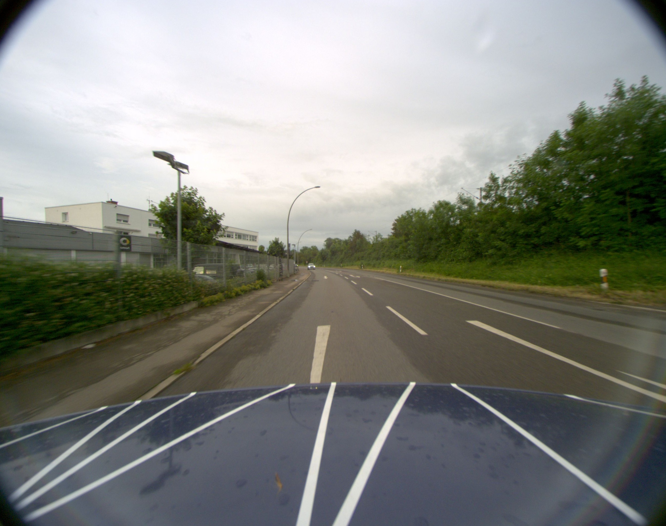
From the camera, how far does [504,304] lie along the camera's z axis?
26.6ft

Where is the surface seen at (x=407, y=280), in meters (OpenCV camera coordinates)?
(6.18, 1.23, 19.85)

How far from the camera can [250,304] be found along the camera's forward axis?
30.6ft

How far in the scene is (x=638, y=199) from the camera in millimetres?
10312

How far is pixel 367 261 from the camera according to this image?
52224 millimetres

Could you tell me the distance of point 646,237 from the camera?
9618 mm

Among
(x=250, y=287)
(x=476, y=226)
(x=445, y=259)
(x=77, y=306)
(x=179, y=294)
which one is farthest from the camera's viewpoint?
(x=445, y=259)

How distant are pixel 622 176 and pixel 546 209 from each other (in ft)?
11.4

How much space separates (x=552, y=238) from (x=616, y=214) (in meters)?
3.32

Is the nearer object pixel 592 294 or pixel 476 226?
pixel 592 294

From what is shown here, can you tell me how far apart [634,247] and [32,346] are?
1919 centimetres

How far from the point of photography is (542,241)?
13.6 meters

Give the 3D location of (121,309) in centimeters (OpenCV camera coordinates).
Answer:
(-451, 93, 496)

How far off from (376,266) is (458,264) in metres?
23.9

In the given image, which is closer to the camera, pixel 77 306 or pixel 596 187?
pixel 77 306

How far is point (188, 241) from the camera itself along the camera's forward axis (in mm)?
10351

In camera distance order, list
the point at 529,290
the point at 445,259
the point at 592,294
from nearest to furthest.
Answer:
the point at 592,294 < the point at 529,290 < the point at 445,259

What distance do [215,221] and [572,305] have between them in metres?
15.0

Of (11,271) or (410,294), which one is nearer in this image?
(11,271)

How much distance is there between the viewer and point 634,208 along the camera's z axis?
32.6 feet

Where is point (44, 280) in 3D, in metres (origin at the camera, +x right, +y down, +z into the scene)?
(-4.58, 0.23, 3.70)

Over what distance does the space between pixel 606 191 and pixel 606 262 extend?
11.2ft

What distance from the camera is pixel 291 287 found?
1619 cm
